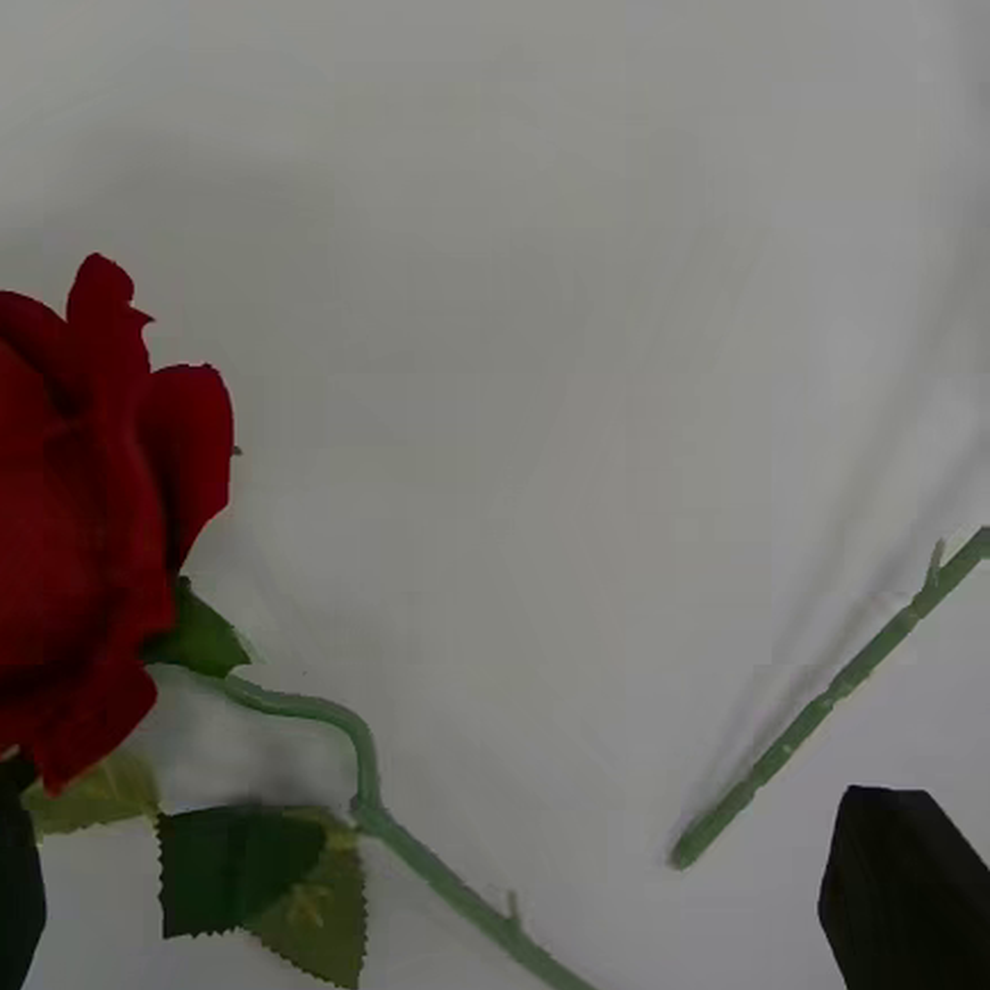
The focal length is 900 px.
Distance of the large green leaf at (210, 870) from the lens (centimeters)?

It's about 20.2 cm away.

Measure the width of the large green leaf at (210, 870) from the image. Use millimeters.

I'd say 35 mm.

